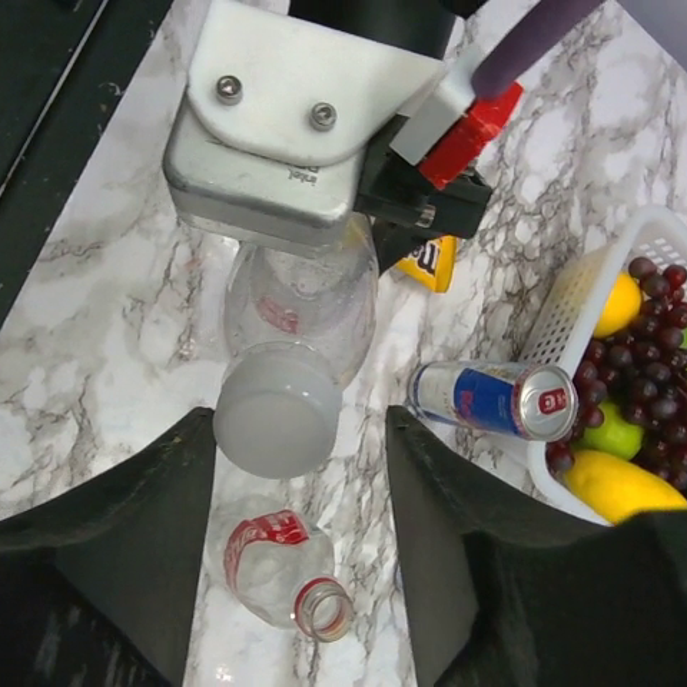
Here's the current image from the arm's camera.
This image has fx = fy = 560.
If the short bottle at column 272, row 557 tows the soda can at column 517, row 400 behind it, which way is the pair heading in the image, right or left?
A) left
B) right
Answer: A
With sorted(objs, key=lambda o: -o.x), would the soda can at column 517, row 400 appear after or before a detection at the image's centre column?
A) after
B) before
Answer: B
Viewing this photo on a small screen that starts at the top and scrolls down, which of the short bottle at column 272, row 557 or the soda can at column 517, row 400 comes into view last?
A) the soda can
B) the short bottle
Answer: B
